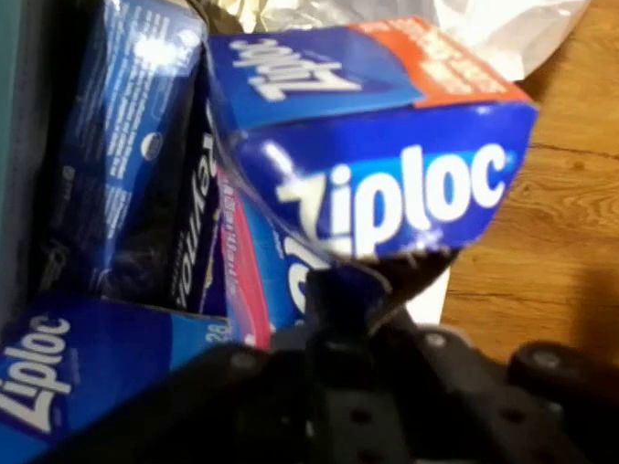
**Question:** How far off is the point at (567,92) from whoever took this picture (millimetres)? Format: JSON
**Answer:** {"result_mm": 993}

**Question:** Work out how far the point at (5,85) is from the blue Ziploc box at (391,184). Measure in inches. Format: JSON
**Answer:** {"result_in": 5.9}

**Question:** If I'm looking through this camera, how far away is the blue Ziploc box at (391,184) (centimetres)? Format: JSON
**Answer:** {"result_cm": 12.2}

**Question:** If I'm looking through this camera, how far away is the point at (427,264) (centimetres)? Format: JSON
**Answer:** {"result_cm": 13.0}

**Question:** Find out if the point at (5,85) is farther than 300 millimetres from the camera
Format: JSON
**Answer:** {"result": false}

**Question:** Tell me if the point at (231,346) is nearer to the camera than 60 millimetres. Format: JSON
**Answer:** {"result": false}

